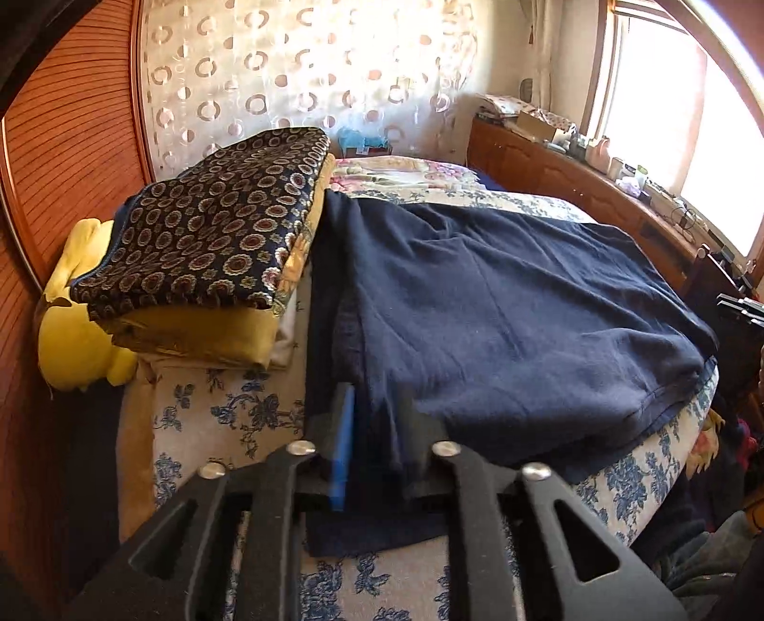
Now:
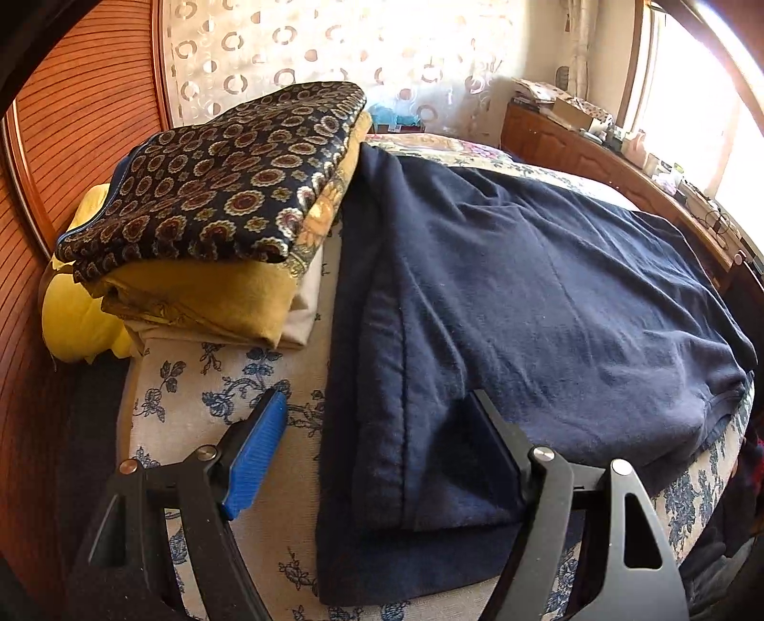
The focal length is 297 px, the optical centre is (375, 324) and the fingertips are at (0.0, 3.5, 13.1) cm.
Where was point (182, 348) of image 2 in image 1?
[191, 374]
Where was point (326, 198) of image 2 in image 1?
[297, 248]
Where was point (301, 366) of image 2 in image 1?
[285, 383]
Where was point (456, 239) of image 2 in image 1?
[404, 274]
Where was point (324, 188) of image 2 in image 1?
[295, 242]
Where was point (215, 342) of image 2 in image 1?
[218, 368]
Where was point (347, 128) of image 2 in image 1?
[312, 182]
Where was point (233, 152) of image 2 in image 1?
[220, 210]
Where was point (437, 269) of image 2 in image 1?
[388, 302]
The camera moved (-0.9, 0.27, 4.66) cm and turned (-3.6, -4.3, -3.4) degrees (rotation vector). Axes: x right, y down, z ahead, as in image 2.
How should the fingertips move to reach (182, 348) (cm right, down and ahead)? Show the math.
In image 1: (191, 374)
Lens distortion: too large to triangulate
Depth ≈ 14.1 cm
Right of the camera ≈ -10.8 cm
Down from the camera ≈ 1.3 cm
Offset = (right, down, depth) − fingertips = (-10.8, 1.3, 14.1) − (0.0, 3.5, 13.1) = (-10.8, -2.2, 1.0) cm
Between the fingers? no
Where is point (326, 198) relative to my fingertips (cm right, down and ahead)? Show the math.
In image 1: (297, 248)
Lens distortion: too large to triangulate
Depth ≈ 15.7 cm
Right of the camera ≈ -2.8 cm
Down from the camera ≈ -7.2 cm
Offset = (right, down, depth) − fingertips = (-2.8, -7.2, 15.7) − (0.0, 3.5, 13.1) = (-2.8, -10.7, 2.6) cm
Between the fingers? no
